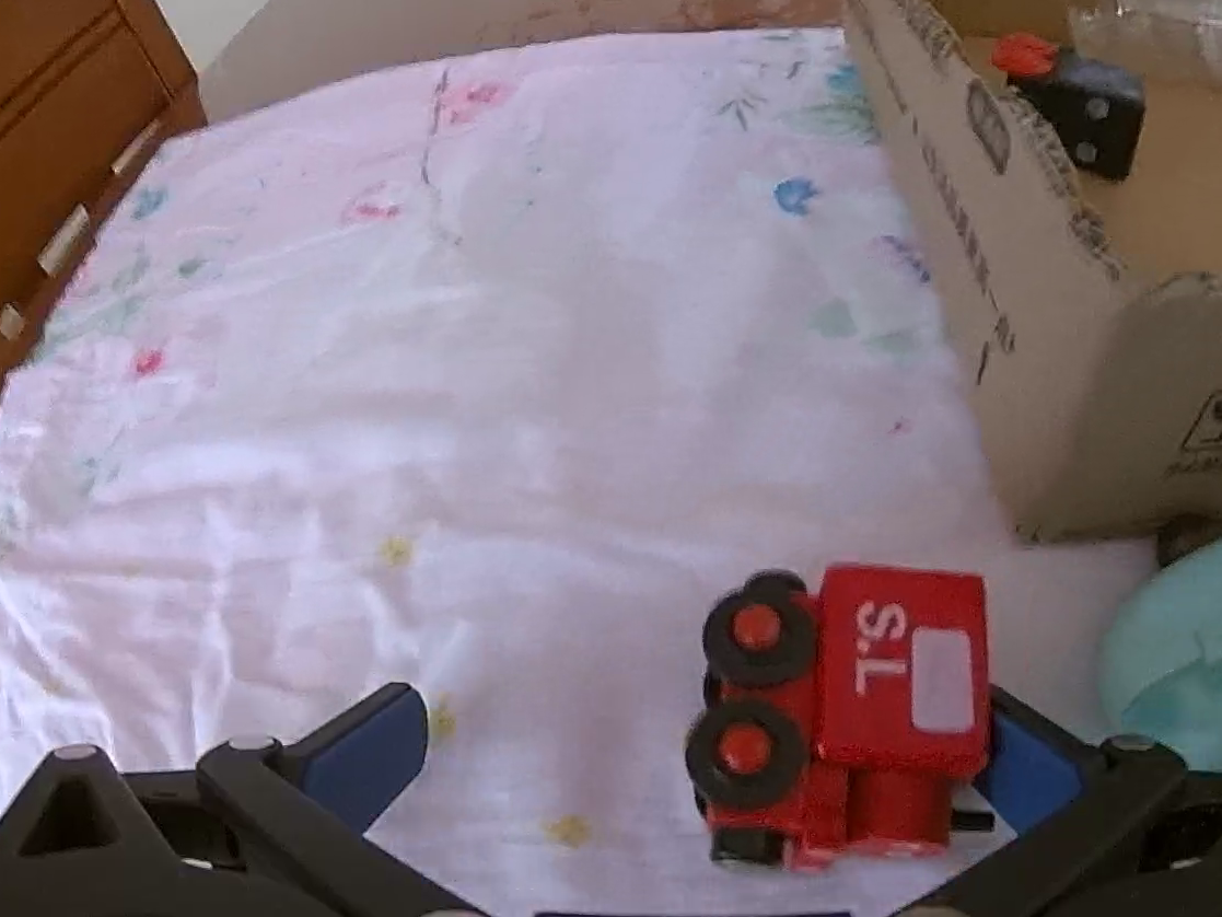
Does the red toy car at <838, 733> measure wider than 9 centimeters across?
Nope
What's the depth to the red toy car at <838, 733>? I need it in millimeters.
Estimated at 122 millimeters.
